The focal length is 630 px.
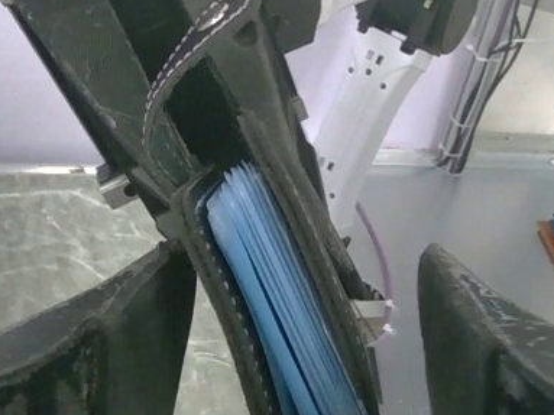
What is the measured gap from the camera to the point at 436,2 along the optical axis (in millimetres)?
486

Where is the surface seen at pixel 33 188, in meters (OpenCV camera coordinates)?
(-0.304, -0.025, 0.815)

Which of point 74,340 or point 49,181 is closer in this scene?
point 74,340

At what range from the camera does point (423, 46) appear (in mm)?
508

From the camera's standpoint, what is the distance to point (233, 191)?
4.94 inches

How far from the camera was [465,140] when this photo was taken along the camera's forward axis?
865 mm

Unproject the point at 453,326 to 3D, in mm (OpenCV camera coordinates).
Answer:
(29, 19, 101)

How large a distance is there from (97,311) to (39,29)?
9.9 cm

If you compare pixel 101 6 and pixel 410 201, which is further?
pixel 410 201

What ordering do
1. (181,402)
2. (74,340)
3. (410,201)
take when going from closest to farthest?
(74,340) → (181,402) → (410,201)

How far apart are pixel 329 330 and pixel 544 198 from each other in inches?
33.09

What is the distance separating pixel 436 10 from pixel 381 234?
36.4cm

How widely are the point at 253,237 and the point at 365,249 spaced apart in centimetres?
66.4

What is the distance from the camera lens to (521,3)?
2.393 feet

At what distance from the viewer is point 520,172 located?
0.909m

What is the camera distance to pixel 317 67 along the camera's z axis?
819mm

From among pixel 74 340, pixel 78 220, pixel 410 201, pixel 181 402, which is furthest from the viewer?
pixel 410 201

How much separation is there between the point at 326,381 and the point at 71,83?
11.1 centimetres

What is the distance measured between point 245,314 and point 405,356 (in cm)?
59.1

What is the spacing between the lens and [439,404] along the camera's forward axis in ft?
0.381

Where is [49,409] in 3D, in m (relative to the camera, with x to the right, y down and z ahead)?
(-0.026, 0.023, 0.075)

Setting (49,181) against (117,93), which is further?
(49,181)

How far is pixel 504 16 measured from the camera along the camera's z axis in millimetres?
738
